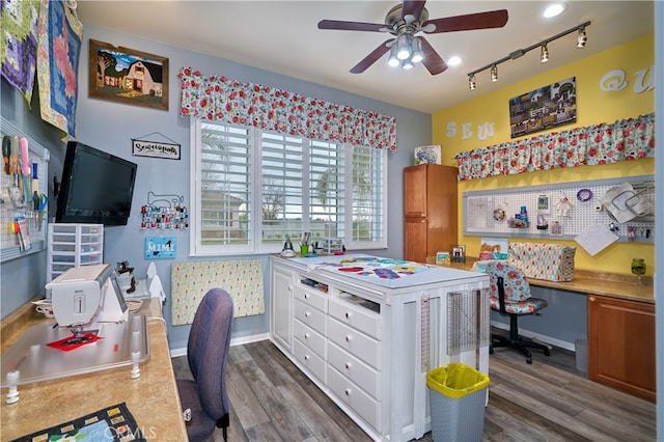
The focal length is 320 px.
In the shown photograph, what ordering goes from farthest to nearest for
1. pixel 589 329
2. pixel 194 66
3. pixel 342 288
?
pixel 194 66 → pixel 589 329 → pixel 342 288

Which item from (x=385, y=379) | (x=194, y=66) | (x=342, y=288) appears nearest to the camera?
(x=385, y=379)

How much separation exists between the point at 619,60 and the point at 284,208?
3.53 meters

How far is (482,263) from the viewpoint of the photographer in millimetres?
3191

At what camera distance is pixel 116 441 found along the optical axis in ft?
2.52

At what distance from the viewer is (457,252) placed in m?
4.20

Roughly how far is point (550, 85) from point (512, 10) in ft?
4.51

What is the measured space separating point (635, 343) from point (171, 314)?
3.86m

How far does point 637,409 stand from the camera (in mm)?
2262

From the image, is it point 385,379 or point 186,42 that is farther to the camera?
point 186,42

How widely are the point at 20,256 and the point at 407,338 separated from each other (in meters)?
2.08

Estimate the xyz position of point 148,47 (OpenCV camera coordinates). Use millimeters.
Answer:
(-1686, -1600, 2941)

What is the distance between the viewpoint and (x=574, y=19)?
2598 millimetres

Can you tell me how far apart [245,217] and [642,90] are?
3.86m

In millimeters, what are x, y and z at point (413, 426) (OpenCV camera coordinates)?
(488, 1235, 1915)

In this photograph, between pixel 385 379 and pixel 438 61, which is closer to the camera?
pixel 385 379

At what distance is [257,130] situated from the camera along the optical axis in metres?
3.42

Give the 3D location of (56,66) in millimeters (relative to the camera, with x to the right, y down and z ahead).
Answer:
(-1713, -958, 1986)

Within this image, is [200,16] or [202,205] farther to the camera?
[202,205]

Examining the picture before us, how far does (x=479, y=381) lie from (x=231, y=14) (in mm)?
3166

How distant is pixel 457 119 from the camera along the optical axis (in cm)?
448

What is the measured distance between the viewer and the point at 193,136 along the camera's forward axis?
3.11 meters

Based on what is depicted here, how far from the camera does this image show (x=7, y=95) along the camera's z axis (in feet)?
4.78
